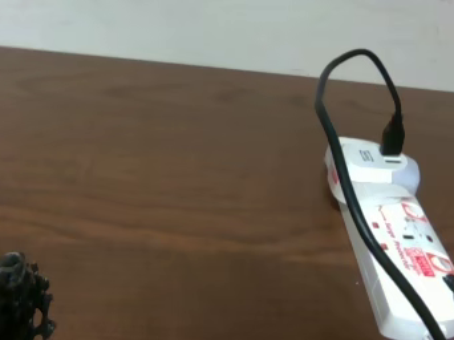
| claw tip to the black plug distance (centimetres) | 27.8 |
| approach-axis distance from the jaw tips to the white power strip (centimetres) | 21.4 |
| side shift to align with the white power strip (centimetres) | right 10.8 |
